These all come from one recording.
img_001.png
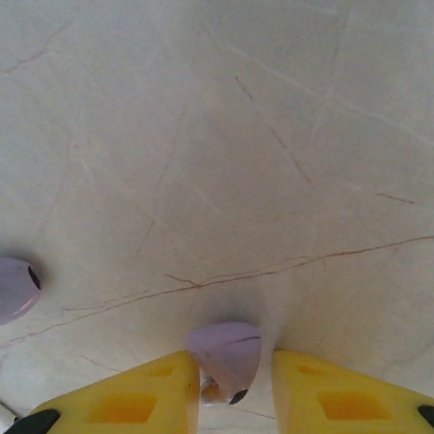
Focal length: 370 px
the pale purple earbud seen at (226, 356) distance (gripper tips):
1.1 cm
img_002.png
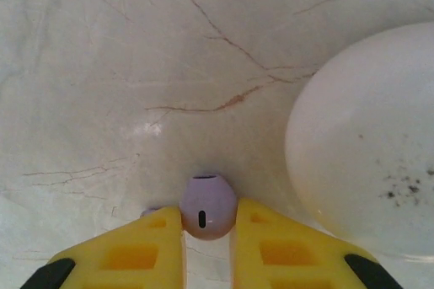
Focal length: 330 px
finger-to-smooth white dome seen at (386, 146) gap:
5.5 cm
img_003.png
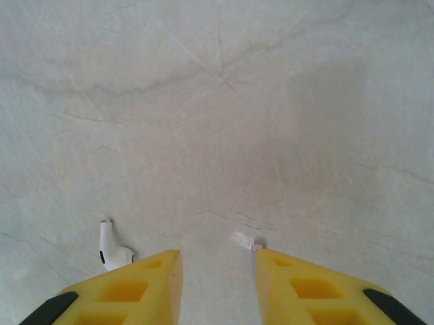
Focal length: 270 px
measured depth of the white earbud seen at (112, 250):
15.5 cm
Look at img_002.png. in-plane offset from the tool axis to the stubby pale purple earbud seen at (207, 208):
0.0 cm to the left, 1.0 cm up
